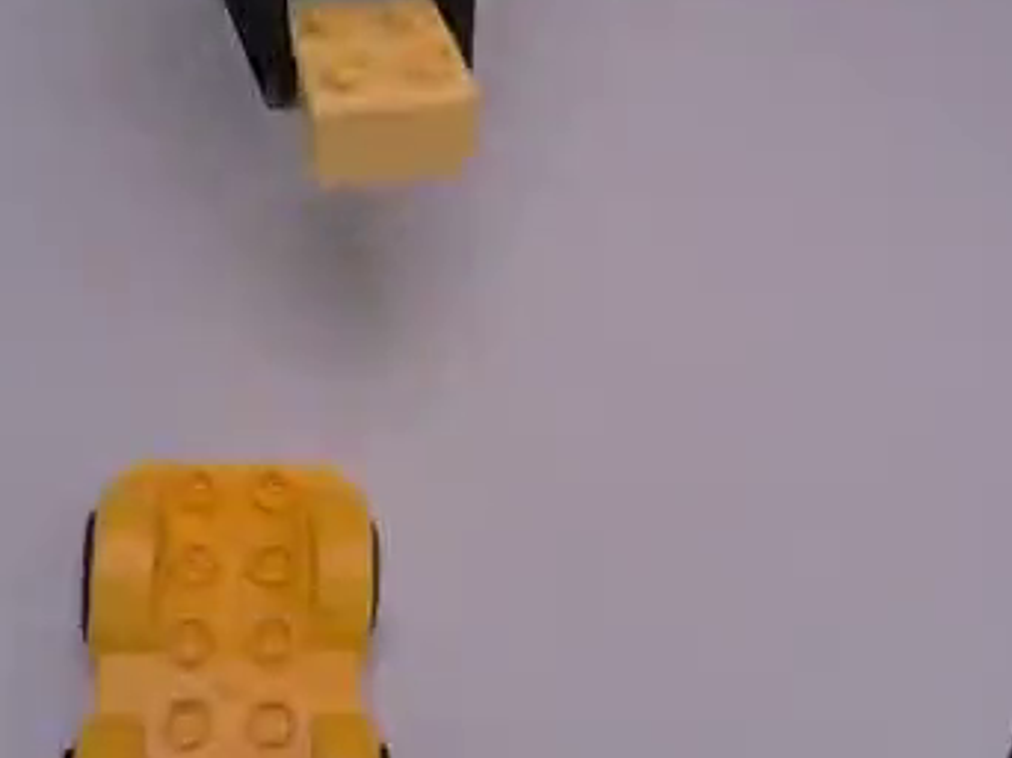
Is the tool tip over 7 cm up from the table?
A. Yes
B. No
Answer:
A
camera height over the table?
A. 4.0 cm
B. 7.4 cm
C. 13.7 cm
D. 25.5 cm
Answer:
D
